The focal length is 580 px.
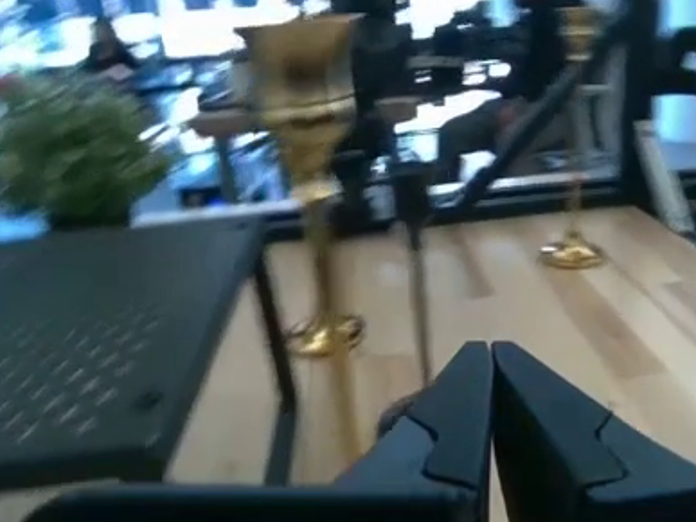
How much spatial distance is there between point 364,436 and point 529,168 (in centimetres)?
50.4

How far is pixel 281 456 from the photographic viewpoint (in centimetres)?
38.0

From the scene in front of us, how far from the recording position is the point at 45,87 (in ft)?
2.019

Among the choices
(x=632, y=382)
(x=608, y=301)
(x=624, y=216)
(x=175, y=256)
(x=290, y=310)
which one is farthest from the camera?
(x=624, y=216)

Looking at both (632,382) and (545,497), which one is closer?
(545,497)

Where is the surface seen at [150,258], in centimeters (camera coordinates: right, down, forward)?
(-10.7, -0.1, 34.1)

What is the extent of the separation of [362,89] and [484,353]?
19.91 inches

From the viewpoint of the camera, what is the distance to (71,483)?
7.03 inches

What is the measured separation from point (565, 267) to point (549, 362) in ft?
0.612

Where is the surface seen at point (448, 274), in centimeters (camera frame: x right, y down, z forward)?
(10.8, 1.4, 61.0)

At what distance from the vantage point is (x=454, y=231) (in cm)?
73.7

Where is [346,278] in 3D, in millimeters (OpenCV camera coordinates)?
(0, 18, 633)

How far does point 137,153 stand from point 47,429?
0.488 metres

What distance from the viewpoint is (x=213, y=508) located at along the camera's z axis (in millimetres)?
36

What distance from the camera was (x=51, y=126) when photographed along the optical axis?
1.962 feet

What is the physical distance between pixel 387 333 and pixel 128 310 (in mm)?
270

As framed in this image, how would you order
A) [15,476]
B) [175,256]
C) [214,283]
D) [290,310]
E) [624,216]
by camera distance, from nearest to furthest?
[15,476] < [214,283] < [175,256] < [290,310] < [624,216]

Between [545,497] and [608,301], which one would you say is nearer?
[545,497]

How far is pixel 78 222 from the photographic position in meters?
0.644

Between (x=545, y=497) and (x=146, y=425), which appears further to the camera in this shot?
(x=146, y=425)

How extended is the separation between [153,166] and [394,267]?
0.898 feet

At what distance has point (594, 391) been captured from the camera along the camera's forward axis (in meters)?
0.391

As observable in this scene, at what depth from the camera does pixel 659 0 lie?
0.636m
